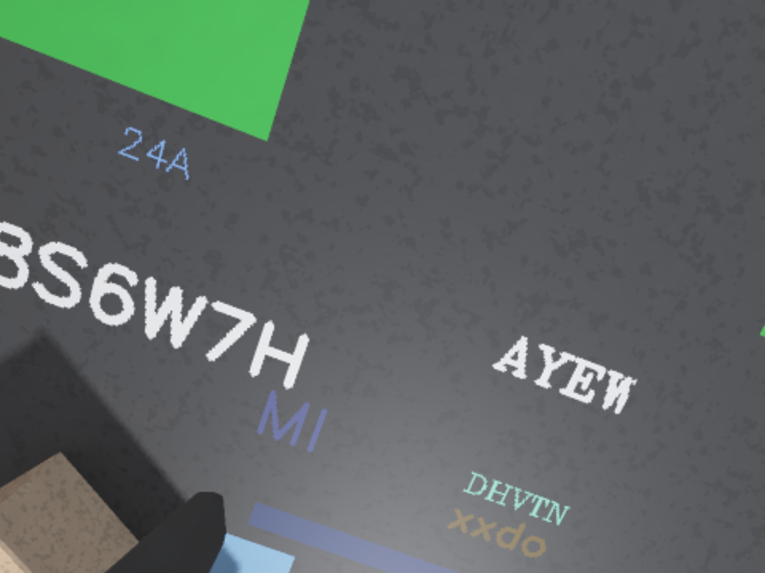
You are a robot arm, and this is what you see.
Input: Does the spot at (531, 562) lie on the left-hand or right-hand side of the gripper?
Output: right
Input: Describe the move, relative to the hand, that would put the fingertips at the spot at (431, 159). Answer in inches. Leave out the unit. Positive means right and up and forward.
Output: -0.5, 1.9, 3.2
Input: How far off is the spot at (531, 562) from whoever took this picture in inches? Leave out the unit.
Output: 7.8
